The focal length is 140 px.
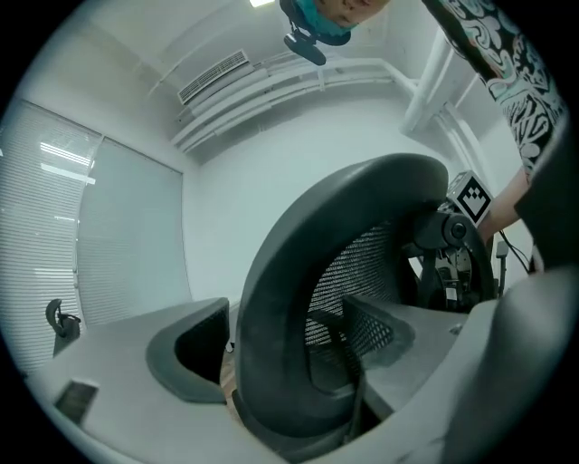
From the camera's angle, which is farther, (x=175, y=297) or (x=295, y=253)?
(x=175, y=297)

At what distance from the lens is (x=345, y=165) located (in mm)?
1212

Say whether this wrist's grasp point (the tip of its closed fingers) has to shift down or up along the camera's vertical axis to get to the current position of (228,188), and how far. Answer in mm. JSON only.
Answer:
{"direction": "up", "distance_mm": 583}

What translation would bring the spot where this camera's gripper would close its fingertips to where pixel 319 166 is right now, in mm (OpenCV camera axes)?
(305, -708, 1167)

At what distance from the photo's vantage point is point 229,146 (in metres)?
1.619

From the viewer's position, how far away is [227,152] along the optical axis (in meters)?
1.614

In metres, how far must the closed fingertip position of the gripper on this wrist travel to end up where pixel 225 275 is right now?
1.593

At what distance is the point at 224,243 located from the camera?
1487 mm

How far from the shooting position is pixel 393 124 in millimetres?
1089

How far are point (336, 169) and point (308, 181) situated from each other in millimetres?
306

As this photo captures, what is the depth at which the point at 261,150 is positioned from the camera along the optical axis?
147.2 cm

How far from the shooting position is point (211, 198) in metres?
1.605

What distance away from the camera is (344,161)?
1.217 meters

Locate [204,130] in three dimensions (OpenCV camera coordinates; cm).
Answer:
(-102.8, -123.5, 127.7)

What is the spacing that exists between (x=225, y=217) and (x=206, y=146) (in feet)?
4.321

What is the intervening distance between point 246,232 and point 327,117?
64.01 inches

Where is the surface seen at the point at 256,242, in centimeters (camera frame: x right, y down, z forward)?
(-33.2, 11.3, 138.4)

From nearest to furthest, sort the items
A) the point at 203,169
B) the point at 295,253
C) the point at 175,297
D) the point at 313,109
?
the point at 295,253 < the point at 175,297 < the point at 313,109 < the point at 203,169

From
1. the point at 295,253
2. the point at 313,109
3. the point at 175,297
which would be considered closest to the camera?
the point at 295,253

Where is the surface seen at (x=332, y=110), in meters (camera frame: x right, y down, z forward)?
(0.529, -1.465, 1.284)

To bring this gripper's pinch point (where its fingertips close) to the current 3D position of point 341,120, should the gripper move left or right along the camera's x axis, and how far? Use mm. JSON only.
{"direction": "right", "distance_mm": 596}

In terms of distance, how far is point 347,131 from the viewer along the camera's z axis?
4.013 feet

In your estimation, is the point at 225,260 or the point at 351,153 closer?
the point at 351,153

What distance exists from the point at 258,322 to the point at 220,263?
5.332 feet

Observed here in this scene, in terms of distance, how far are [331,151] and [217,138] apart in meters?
1.700

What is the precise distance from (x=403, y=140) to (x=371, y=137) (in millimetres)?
389

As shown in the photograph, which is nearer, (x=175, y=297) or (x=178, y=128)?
(x=175, y=297)
